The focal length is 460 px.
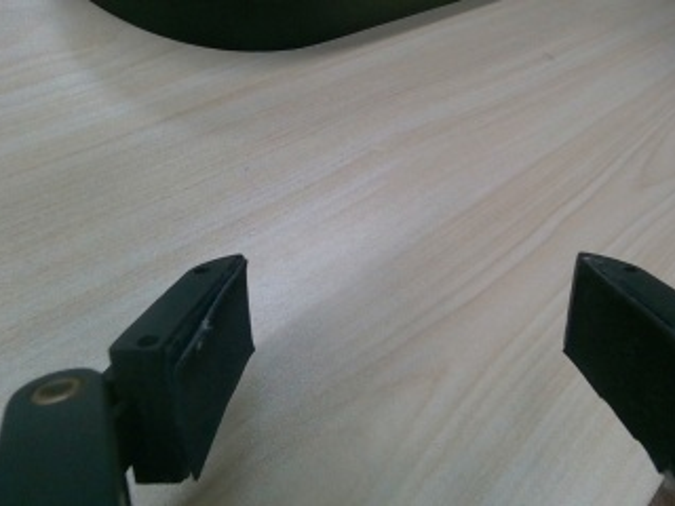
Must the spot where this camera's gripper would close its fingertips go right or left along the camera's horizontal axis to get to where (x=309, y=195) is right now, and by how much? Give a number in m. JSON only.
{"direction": "left", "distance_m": 0.026}

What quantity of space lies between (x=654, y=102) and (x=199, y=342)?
0.265 meters

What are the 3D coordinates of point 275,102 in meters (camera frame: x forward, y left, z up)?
(0.173, 0.023, 0.057)

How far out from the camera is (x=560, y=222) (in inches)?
6.98

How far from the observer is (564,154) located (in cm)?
19.6

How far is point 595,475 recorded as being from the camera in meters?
0.133

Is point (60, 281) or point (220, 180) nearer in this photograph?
point (60, 281)

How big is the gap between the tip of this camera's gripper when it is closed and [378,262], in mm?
39

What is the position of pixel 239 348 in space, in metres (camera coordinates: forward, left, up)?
(0.096, 0.020, -0.020)

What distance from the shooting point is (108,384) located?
0.068m

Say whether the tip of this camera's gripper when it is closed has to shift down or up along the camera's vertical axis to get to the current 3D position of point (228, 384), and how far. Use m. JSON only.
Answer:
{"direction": "down", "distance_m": 0.018}

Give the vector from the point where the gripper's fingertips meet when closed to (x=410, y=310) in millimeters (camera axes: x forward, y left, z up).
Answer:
(33, -7, -11)

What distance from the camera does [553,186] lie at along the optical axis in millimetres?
185

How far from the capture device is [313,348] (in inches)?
5.26

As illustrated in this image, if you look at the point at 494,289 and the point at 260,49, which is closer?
the point at 494,289

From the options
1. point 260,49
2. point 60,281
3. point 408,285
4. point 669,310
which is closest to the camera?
point 669,310

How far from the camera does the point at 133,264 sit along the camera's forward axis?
0.134m

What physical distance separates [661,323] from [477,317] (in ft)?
0.269

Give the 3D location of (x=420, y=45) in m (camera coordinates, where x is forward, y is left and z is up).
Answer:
(0.208, -0.038, 0.096)

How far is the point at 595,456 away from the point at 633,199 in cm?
11.6

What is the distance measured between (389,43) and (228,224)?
0.117 m

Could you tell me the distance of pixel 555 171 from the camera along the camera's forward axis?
0.190 meters

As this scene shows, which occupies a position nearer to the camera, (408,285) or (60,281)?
(60,281)

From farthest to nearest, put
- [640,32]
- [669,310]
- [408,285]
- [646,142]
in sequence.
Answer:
[640,32] > [646,142] > [408,285] > [669,310]

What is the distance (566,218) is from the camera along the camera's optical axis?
0.179 m

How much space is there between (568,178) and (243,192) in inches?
5.33

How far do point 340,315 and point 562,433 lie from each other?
7.8cm
